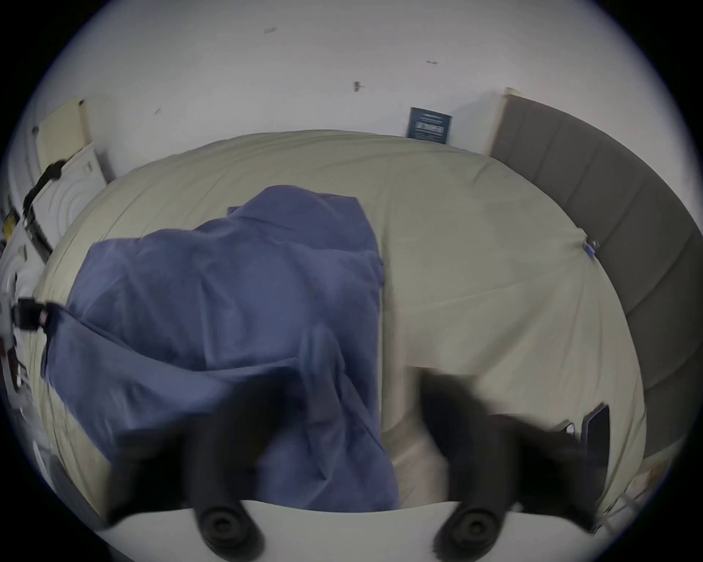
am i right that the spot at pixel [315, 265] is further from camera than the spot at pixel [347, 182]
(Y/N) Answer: N.
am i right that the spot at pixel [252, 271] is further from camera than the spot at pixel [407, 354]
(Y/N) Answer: Y.
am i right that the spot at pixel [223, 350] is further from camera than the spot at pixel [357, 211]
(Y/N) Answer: N.
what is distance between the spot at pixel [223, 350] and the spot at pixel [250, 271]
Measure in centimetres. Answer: 9.8 centimetres.
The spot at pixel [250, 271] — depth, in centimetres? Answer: 23.3 centimetres.
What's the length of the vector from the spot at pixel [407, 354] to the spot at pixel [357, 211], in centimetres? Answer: 21.7 centimetres.
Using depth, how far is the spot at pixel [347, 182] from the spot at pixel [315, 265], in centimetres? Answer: 18.2 centimetres.
